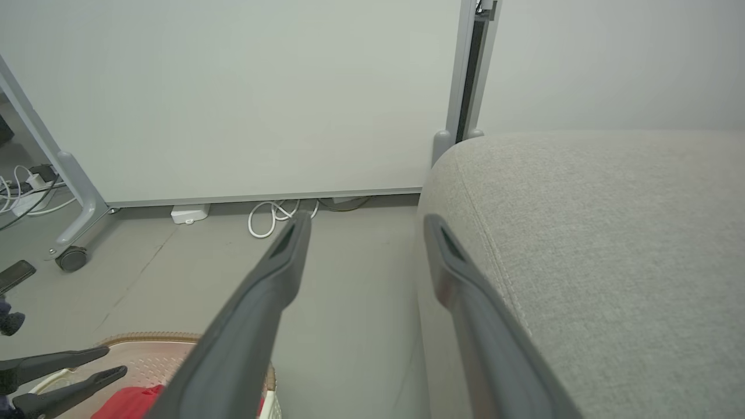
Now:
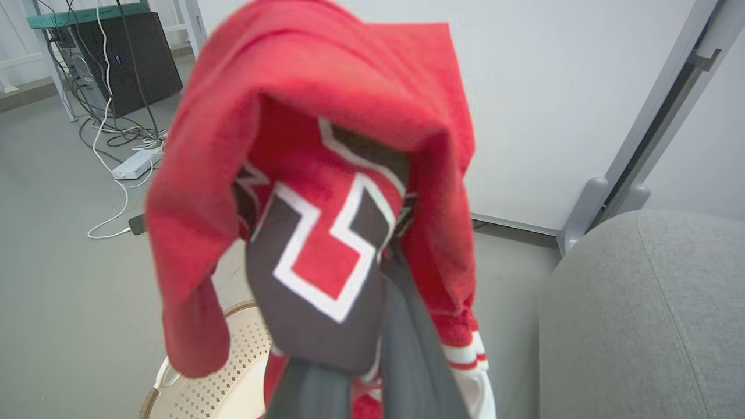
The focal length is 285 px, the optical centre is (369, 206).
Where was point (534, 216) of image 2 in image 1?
[403, 179]
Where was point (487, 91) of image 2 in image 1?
[323, 69]
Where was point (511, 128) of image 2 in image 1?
[356, 101]
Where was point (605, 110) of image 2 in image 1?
[426, 70]
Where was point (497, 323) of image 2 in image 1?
[390, 283]
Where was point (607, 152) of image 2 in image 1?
[440, 106]
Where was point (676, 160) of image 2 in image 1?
[494, 102]
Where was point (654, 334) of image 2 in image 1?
[465, 232]
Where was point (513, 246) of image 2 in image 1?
[396, 212]
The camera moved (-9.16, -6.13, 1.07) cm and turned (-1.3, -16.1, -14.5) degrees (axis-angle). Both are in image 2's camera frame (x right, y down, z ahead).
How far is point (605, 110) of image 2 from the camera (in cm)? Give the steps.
Match in image 1: (426, 70)
Lens distortion: too large to triangulate
Estimated depth ≈ 50.9 cm
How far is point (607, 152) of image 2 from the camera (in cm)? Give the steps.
Match in image 1: (440, 106)
Lens distortion: too large to triangulate
Estimated depth ≈ 54.8 cm
